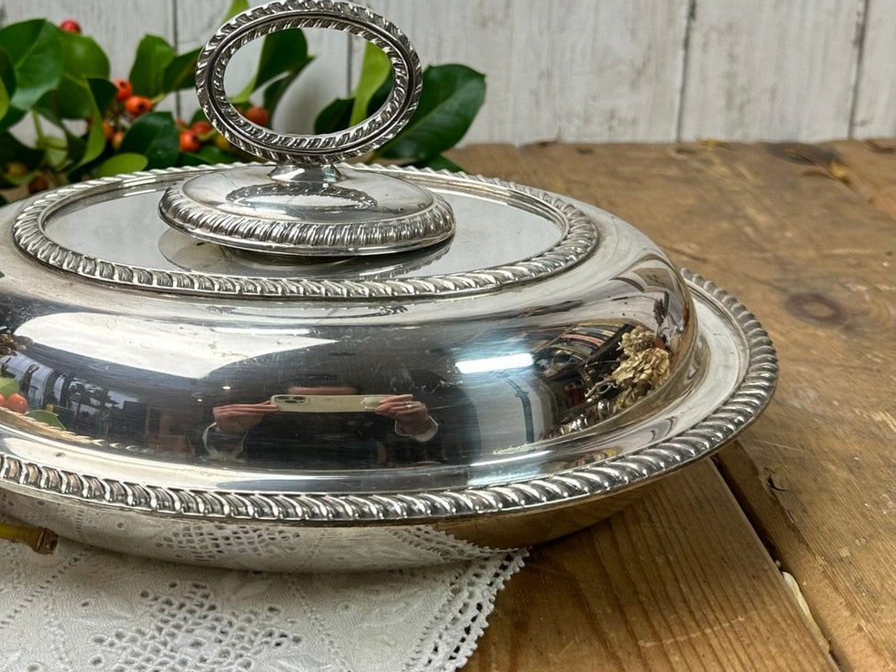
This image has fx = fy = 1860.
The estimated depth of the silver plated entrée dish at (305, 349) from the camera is 0.49 m.
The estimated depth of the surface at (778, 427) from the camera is 0.60 m.
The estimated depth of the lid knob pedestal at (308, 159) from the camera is 0.56 m.
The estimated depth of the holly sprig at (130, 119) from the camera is 0.81 m.
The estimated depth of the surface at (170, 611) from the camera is 0.51 m.
